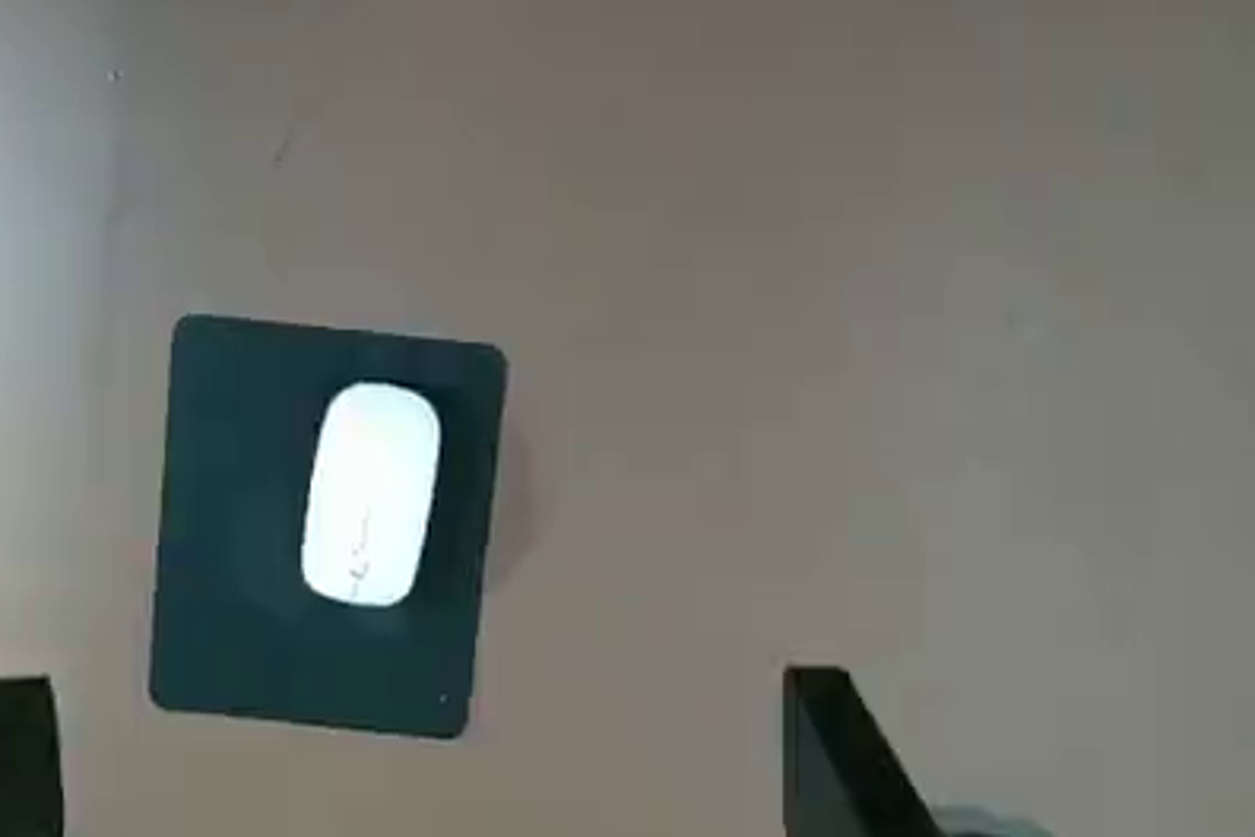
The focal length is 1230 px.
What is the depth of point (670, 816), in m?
0.635
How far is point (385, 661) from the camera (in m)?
0.622
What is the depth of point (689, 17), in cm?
57.8
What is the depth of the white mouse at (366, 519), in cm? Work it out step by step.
Physical size ≈ 10.9 cm
Edges: (353, 604), (389, 385)
Size in the image = sqrt((389 - 353)^2 + (604 - 385)^2) = 222 px
Depth = focal length * physical size / size in the image = 1230 * 10.9 / 222 = 60.4 cm
